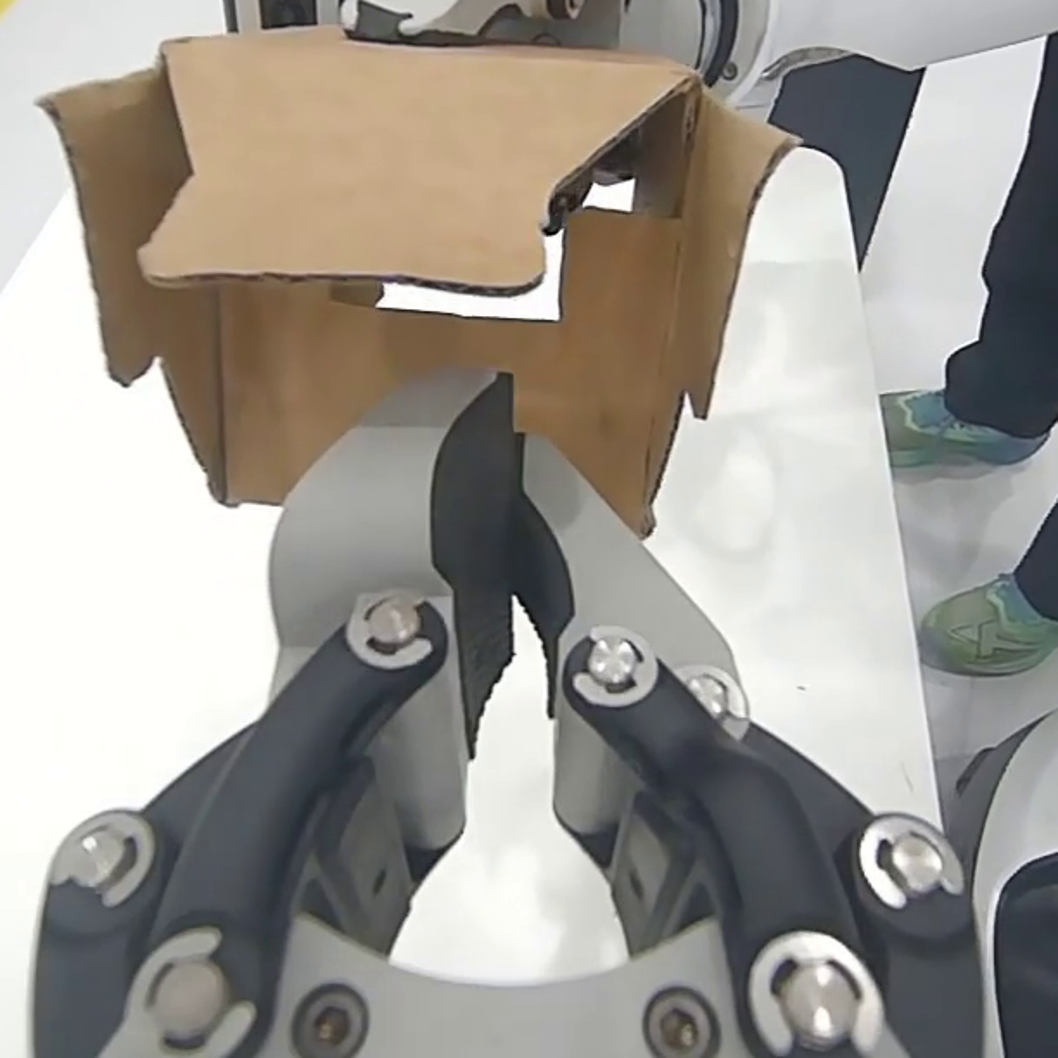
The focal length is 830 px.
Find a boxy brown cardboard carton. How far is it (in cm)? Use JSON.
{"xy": [253, 187], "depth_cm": 9.2}
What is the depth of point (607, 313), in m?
0.14
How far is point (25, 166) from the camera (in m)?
1.82
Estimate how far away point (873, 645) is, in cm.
38.2
